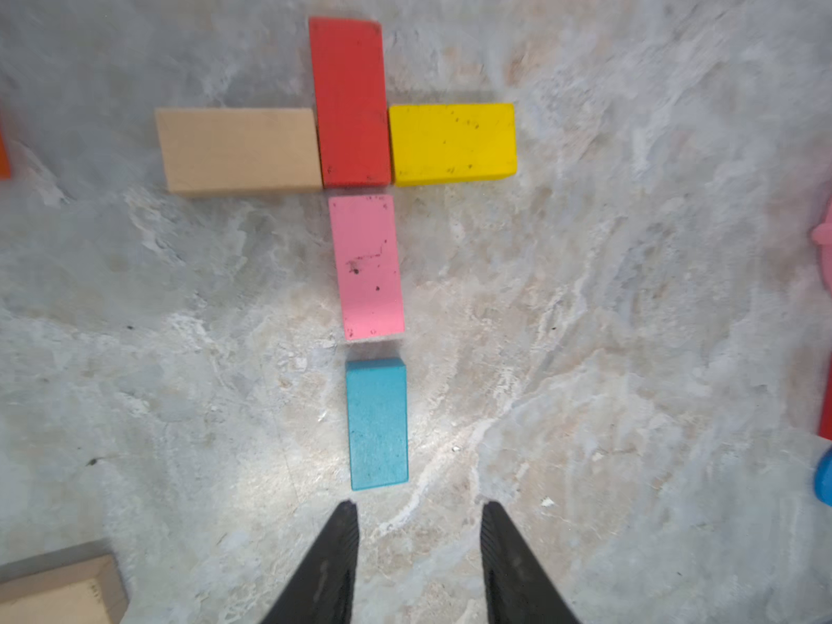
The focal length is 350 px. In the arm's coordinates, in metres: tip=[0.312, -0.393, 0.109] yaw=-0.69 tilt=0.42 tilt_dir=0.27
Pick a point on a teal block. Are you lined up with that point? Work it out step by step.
Teal block: at (374, 379)
Spot straight below the gripper: (382, 402)
Error right in the picture ≈ -0.004 m
Error up in the picture ≈ 0.011 m
Picture right, in the arm's axes = (cos(yaw), sin(yaw)) = (cos(-0.69), sin(-0.69)) = (0.771, -0.637)
Picture up, in the arm's axes = (-sin(yaw), cos(yaw)) = (0.637, 0.771)
Move = error right × picture right + error up × picture up = -0.004 × (0.771, -0.637) + 0.011 × (0.637, 0.771) = (0.004, 0.011) m
Goal = tip + move = (0.312, -0.393) + (0.004, 0.011) = (0.316, -0.382) m
Length of the move = √(0.004² + 0.011²) = 0.012 m
Lined up (within 0.02 m)? 0.012 < 0.02, so yes
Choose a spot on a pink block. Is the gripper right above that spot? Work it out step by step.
Pink block: at (364, 233)
Spot straight below the gripper: (382, 402)
Error right in the picture ≈ -0.008 m
Error up in the picture ≈ 0.075 m
Picture right, in the arm's axes = (cos(yaw), sin(yaw)) = (cos(-0.69), sin(-0.69)) = (0.771, -0.637)
Picture up, in the arm's axes = (-sin(yaw), cos(yaw)) = (0.637, 0.771)
Move = error right × picture right + error up × picture up = -0.008 × (0.771, -0.637) + 0.075 × (0.637, 0.771) = (0.042, 0.063) m
Goal = tip + move = (0.312, -0.393) + (0.042, 0.063) = (0.354, -0.330) m
Length of the move = √(0.042² + 0.063²) = 0.076 m
Lined up (within 0.02 m)? 0.076 ≥ 0.02, so no
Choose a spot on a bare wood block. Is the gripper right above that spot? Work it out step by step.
Bare wood block: at (231, 150)
Spot straight below the gripper: (382, 402)
Error right in the picture ≈ -0.060 m
Error up in the picture ≈ 0.105 m
Picture right, in the arm's axes = (cos(yaw), sin(yaw)) = (cos(-0.69), sin(-0.69)) = (0.771, -0.637)
Picture up, in the arm's axes = (-sin(yaw), cos(yaw)) = (0.637, 0.771)
Move = error right × picture right + error up × picture up = -0.060 × (0.771, -0.637) + 0.105 × (0.637, 0.771) = (0.021, 0.119) m
Goal = tip + move = (0.312, -0.393) + (0.021, 0.119) = (0.333, -0.274) m
Length of the move = √(0.021² + 0.119²) = 0.121 m
Lined up (within 0.02 m)? 0.121 ≥ 0.02, so no
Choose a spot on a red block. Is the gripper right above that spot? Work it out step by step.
Red block: at (346, 43)
Spot straight below the gripper: (382, 402)
Error right in the picture ≈ -0.013 m
Error up in the picture ≈ 0.148 m
Picture right, in the arm's axes = (cos(yaw), sin(yaw)) = (cos(-0.69), sin(-0.69)) = (0.771, -0.637)
Picture up, in the arm's axes = (-sin(yaw), cos(yaw)) = (0.637, 0.771)
Move = error right × picture right + error up × picture up = -0.013 × (0.771, -0.637) + 0.148 × (0.637, 0.771) = (0.084, 0.122) m
Goal = tip + move = (0.312, -0.393) + (0.084, 0.122) = (0.396, -0.271) m
Length of the move = √(0.084² + 0.122²) = 0.148 m
Lined up (within 0.02 m)? 0.148 ≥ 0.02, so no
